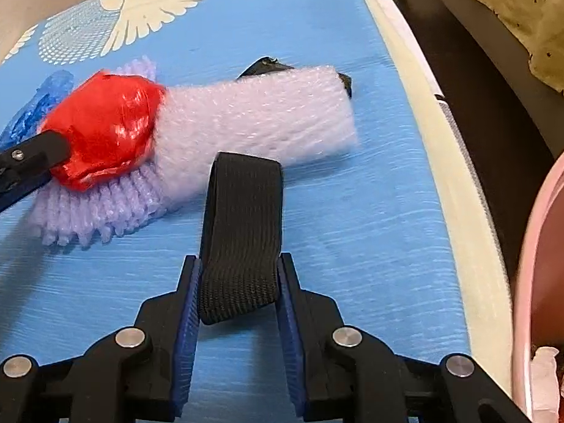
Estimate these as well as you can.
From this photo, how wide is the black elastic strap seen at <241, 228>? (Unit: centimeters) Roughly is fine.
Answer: 3
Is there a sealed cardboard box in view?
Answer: no
